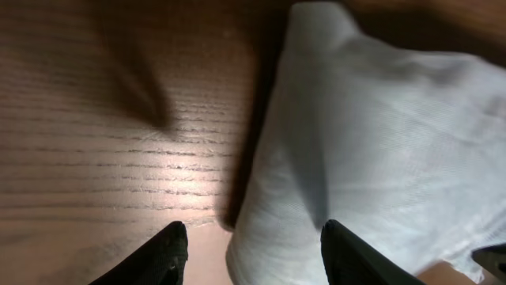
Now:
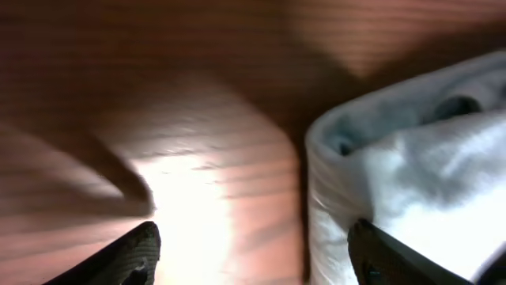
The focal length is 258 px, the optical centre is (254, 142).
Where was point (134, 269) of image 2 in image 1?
on the gripper
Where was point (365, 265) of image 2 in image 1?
on the gripper
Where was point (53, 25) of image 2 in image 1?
[228, 74]
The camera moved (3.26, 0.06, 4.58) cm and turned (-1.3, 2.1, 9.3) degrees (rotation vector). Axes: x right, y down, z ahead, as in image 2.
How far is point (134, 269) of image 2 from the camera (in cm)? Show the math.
Match in image 1: it moves with the camera, so can't triangulate
Depth ≈ 7.8 cm
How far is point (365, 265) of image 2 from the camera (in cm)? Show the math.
Match in image 1: it moves with the camera, so can't triangulate
Depth ≈ 8.2 cm
